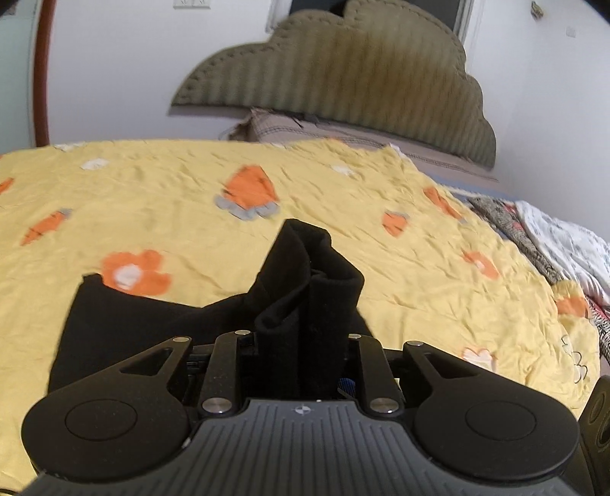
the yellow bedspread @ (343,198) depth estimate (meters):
0.53
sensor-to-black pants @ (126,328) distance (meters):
0.21
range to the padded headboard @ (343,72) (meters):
1.17
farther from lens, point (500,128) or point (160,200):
point (500,128)
